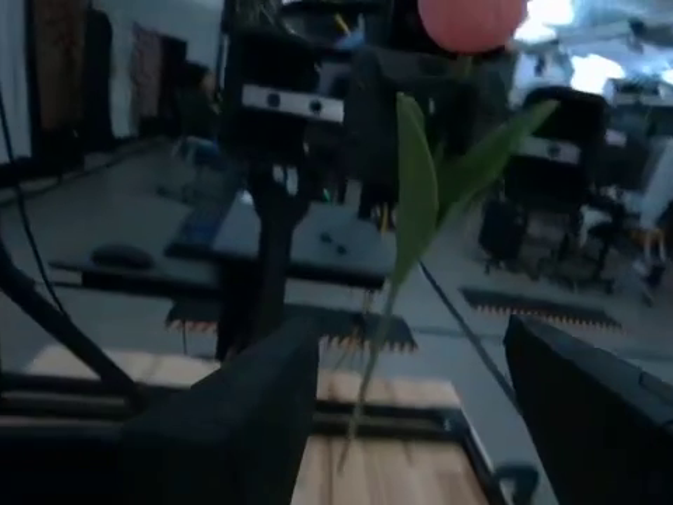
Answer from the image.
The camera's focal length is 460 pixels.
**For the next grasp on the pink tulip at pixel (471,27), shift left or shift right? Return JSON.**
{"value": "right"}

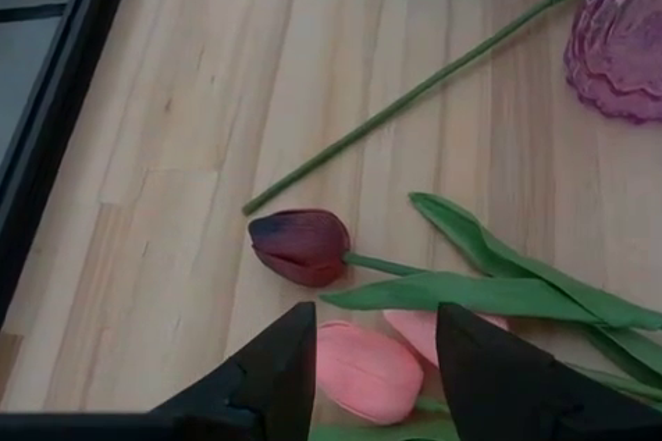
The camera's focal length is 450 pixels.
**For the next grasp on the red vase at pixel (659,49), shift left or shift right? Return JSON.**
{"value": "right"}

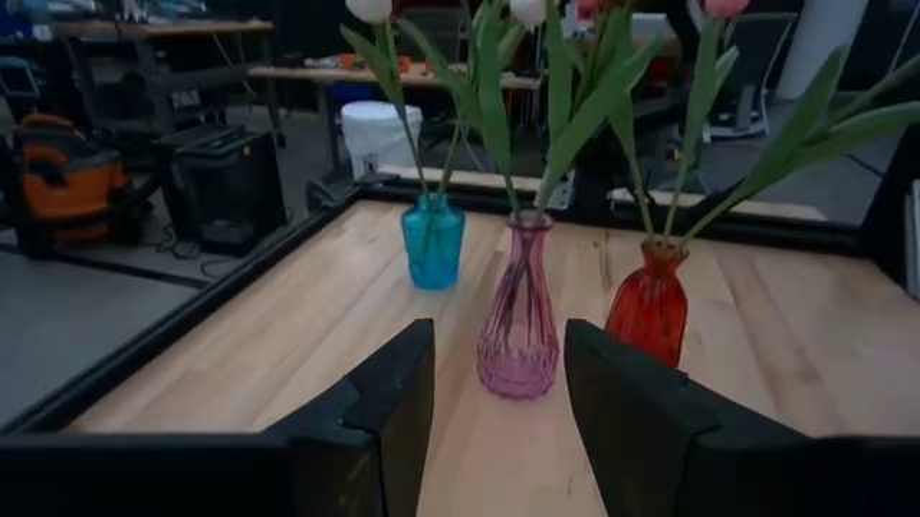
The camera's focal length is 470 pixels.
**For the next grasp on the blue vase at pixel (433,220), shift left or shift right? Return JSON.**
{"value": "left"}

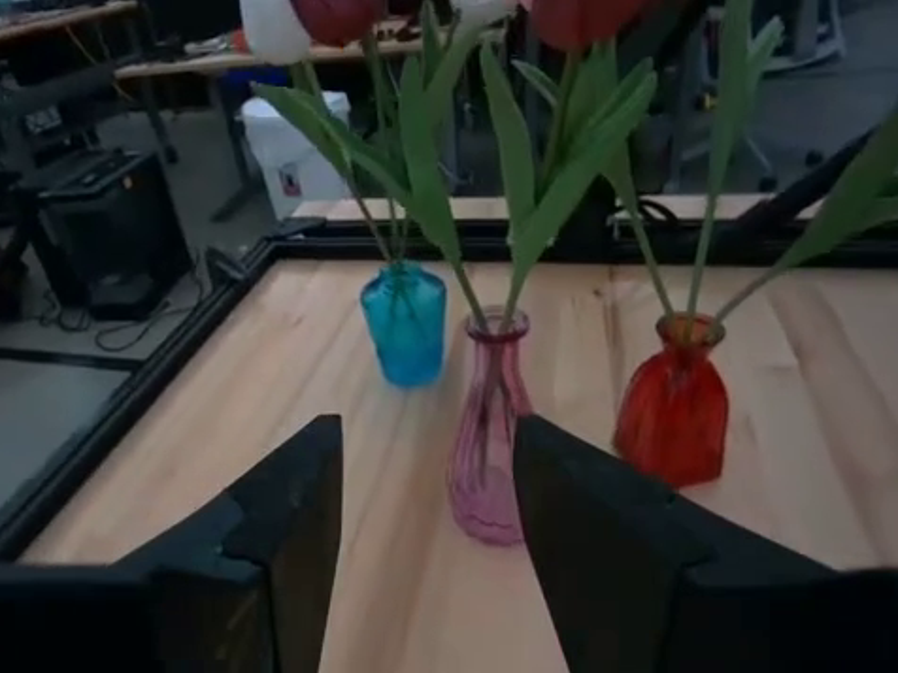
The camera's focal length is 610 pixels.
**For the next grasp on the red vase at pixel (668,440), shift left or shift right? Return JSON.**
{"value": "right"}

